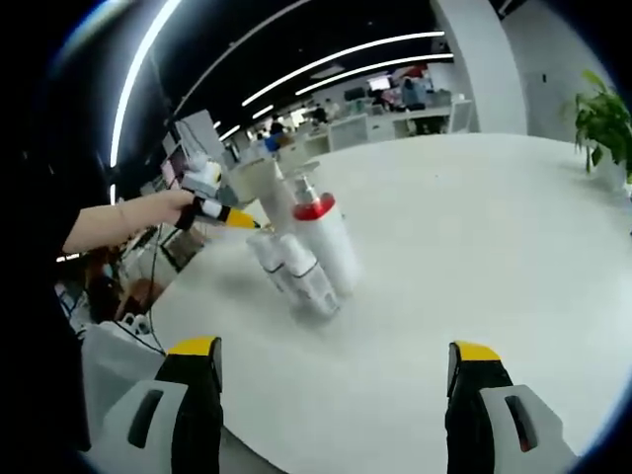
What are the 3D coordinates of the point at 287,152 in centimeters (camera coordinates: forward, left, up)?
(264.3, 55.7, 127.9)

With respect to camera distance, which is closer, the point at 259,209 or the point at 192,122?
the point at 259,209

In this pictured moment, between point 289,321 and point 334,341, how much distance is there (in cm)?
7.4

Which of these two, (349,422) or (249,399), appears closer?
(349,422)

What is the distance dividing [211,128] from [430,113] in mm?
4597

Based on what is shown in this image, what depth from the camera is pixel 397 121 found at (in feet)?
6.76

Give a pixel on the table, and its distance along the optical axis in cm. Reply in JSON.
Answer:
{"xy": [474, 227], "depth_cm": 27.2}

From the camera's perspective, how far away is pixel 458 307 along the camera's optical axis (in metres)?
0.19

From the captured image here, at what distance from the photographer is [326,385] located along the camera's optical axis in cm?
17.6

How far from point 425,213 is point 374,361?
0.901 feet

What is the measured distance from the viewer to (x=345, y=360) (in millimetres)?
194

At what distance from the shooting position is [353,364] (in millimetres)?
188

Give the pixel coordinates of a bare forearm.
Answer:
(118, 219)

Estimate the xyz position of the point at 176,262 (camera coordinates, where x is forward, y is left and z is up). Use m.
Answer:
(1.407, 1.275, -0.144)

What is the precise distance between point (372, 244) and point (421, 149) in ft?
1.88

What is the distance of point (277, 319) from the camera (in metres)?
0.27

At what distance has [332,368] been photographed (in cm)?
19.0

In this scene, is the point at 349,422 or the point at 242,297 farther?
the point at 242,297

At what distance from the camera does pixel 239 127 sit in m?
4.61
